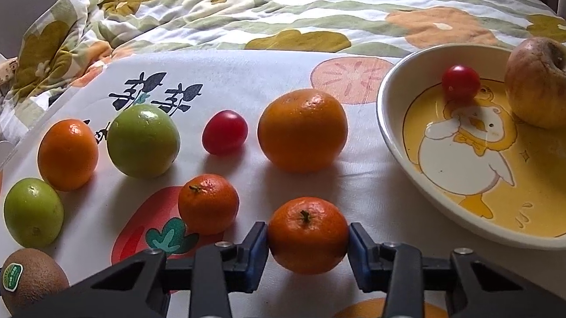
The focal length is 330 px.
Q: Does the small tangerine located at (308, 235) have a width larger than 1.8 centimetres?
A: yes
Q: Between the cherry tomato located at (460, 82) and the blemished apple located at (545, 88), how far is it? I need it in cm.
A: 7.0
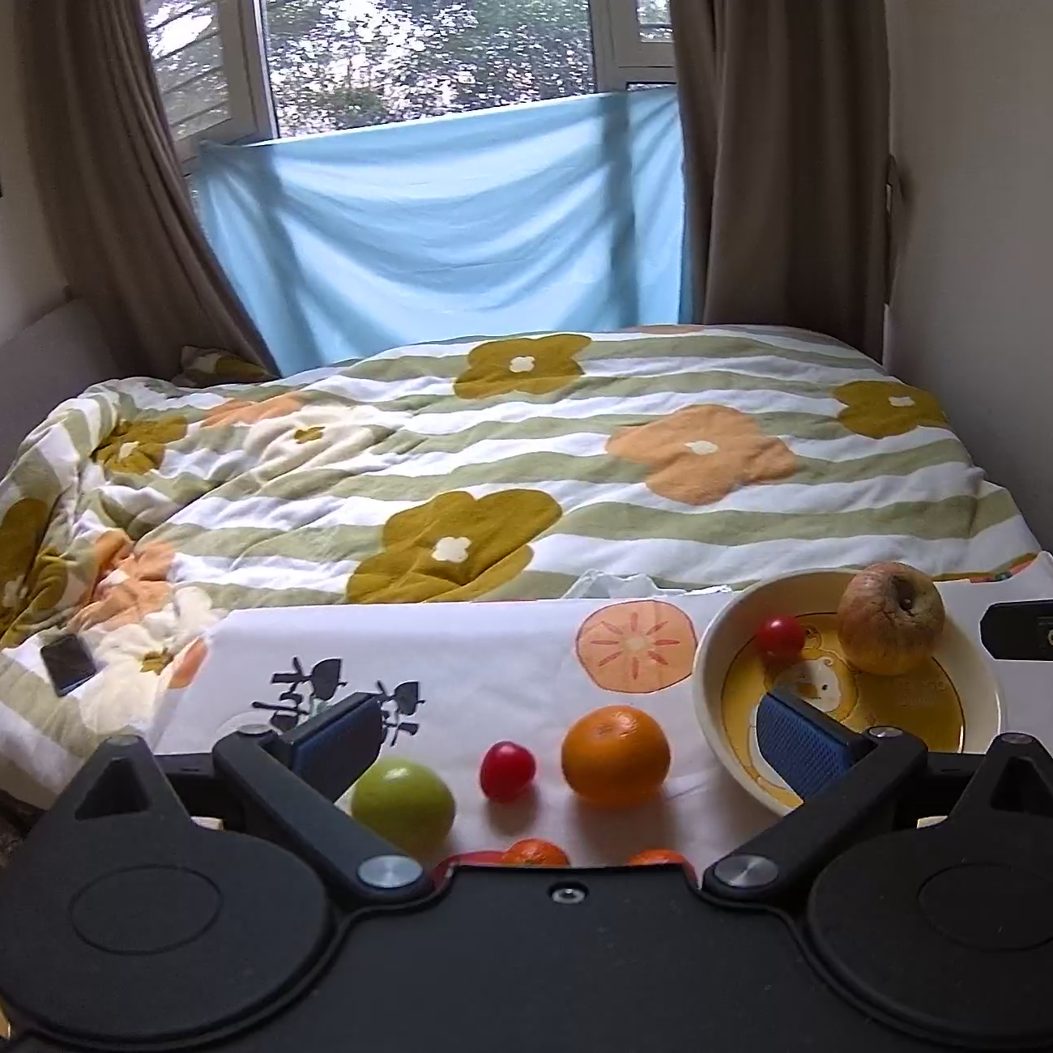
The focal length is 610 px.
Q: Does the orange located at (616, 756) have a width larger than 10 centimetres?
A: no
Q: Between the cherry tomato located at (508, 772) and the green apple located at (405, 803), how far is it? I need it in cm.
A: 6.2
